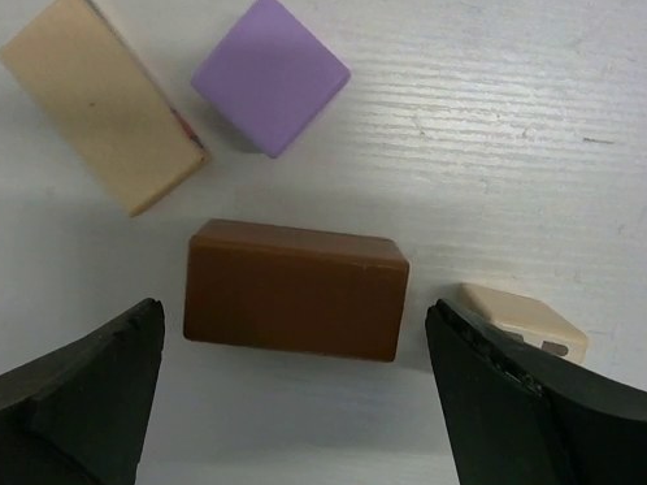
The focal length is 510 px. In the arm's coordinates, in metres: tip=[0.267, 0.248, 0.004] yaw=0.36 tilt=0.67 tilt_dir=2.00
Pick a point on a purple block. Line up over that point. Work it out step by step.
Purple block: pixel (270, 73)
Where the gripper would land: (294, 310)
Offset right in the picture: about -0.004 m
Offset up in the picture: about 0.065 m
Picture right, in the arm's axes = (cos(yaw), sin(yaw)) = (cos(0.36), sin(0.36)) = (0.936, 0.352)
Picture up, in the arm's axes = (-sin(yaw), cos(yaw)) = (-0.352, 0.936)
Move = offset right * picture right + offset up * picture up = -0.004 * (0.936, 0.352) + 0.065 * (-0.352, 0.936) = (-0.027, 0.059) m
Goal = tip + move = (0.267, 0.248) + (-0.027, 0.059) = (0.240, 0.307) m
Length of the move = sqrt((-0.027)^2 + 0.059^2) = 0.065 m
Lined up before moving (within 0.02 m)? 0.065 >= 0.02, so no
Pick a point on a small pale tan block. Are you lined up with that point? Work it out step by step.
Small pale tan block: pixel (516, 316)
Where the gripper would land: (294, 310)
Offset right in the picture: about 0.064 m
Offset up in the picture: about -0.003 m
Picture right, in the arm's axes = (cos(yaw), sin(yaw)) = (cos(0.36), sin(0.36)) = (0.936, 0.352)
Picture up, in the arm's axes = (-sin(yaw), cos(yaw)) = (-0.352, 0.936)
Move = offset right * picture right + offset up * picture up = 0.064 * (0.936, 0.352) + (-0.003) * (-0.352, 0.936) = (0.061, 0.020) m
Goal = tip + move = (0.267, 0.248) + (0.061, 0.020) = (0.328, 0.268) m
Length of the move = sqrt(0.061^2 + 0.020^2) = 0.064 m
Lined up (within 0.02 m)? 0.064 >= 0.02, so no
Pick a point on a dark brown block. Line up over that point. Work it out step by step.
Dark brown block: pixel (295, 289)
Where the gripper would land: (294, 310)
Offset right in the picture: about 0.001 m
Offset up in the picture: about 0.009 m
Picture right, in the arm's axes = (cos(yaw), sin(yaw)) = (cos(0.36), sin(0.36)) = (0.936, 0.352)
Picture up, in the arm's axes = (-sin(yaw), cos(yaw)) = (-0.352, 0.936)
Move = offset right * picture right + offset up * picture up = 0.001 * (0.936, 0.352) + 0.009 * (-0.352, 0.936) = (-0.002, 0.009) m
Goal = tip + move = (0.267, 0.248) + (-0.002, 0.009) = (0.265, 0.257) m
Length of the move = sqrt((-0.002)^2 + 0.009^2) = 0.009 m
Lined up before moving (within 0.02 m)? 0.009 < 0.02, so yes
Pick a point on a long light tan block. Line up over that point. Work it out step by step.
Long light tan block: pixel (101, 100)
Where the gripper would land: (294, 310)
Offset right in the picture: about -0.054 m
Offset up in the picture: about 0.060 m
Picture right, in the arm's axes = (cos(yaw), sin(yaw)) = (cos(0.36), sin(0.36)) = (0.936, 0.352)
Picture up, in the arm's axes = (-sin(yaw), cos(yaw)) = (-0.352, 0.936)
Move = offset right * picture right + offset up * picture up = -0.054 * (0.936, 0.352) + 0.060 * (-0.352, 0.936) = (-0.072, 0.037) m
Goal = tip + move = (0.267, 0.248) + (-0.072, 0.037) = (0.195, 0.285) m
Length of the move = sqrt((-0.072)^2 + 0.037^2) = 0.081 m
Lined up before moving (within 0.02 m)? 0.081 >= 0.02, so no
